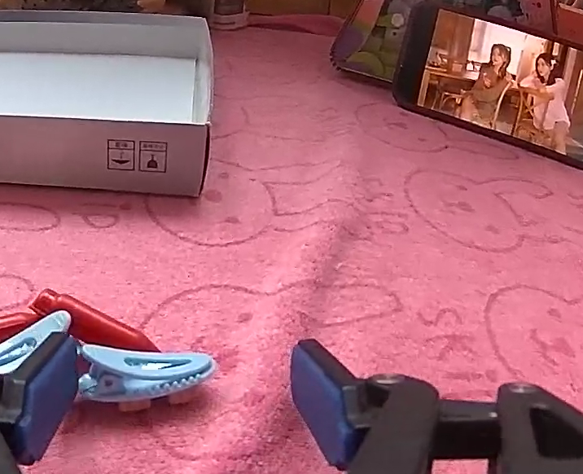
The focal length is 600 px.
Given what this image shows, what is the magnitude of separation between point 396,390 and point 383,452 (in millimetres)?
20

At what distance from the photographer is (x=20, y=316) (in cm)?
17.6

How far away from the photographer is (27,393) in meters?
0.088

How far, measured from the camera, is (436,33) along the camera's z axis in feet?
1.355

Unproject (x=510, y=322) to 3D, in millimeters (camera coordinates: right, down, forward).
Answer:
(88, 34, 230)

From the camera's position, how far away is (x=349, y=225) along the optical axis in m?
0.268

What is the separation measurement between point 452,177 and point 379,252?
0.104 meters

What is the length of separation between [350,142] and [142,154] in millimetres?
138

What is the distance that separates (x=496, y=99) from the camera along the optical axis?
0.403 m

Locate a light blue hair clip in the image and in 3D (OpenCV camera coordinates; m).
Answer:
[149,371], at (-0.039, 0.039, 0.166)

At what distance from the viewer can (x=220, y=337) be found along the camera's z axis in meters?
0.201

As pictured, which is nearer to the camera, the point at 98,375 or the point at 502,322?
the point at 98,375

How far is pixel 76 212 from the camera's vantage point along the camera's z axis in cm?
25.1

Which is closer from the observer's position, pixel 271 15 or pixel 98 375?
pixel 98 375

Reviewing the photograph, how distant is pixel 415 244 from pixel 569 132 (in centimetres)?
19.4

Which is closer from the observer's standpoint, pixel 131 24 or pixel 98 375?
pixel 98 375

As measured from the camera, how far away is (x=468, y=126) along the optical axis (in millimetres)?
413

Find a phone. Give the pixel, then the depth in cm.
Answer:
[510, 94], 39.9 cm

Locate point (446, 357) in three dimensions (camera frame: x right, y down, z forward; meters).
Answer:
(0.056, 0.043, 0.208)
